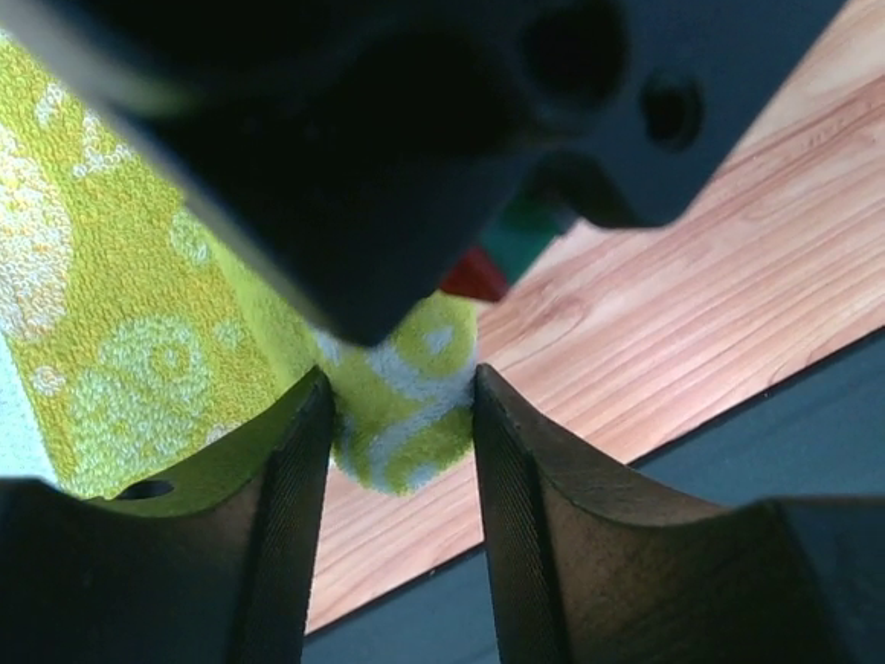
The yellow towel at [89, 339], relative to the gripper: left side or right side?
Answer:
Left.
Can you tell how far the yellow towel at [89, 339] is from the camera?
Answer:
13.4 centimeters.
